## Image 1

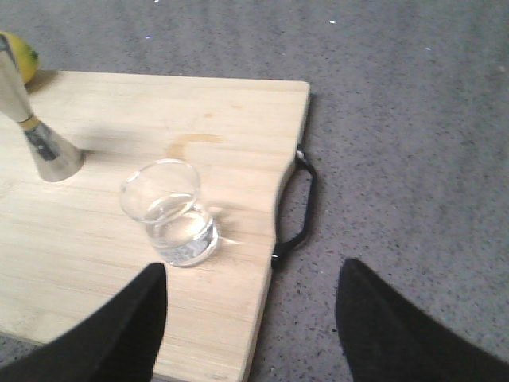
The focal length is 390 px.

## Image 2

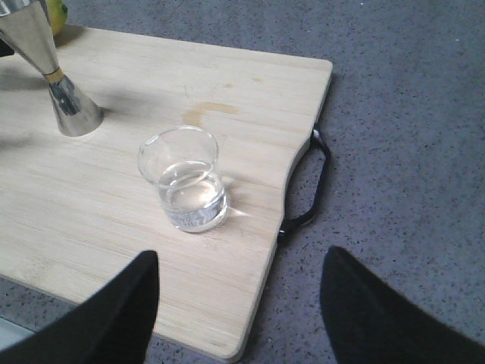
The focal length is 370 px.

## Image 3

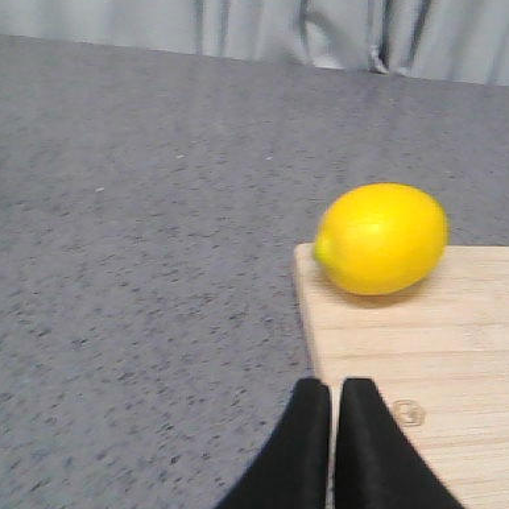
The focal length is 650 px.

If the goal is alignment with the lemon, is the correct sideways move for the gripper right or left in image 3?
Right.

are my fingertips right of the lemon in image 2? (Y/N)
Y.

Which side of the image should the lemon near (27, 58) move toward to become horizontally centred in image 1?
Right.

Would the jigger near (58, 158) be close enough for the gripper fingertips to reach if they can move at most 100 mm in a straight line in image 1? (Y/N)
N.

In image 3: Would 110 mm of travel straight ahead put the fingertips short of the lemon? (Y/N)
Y.

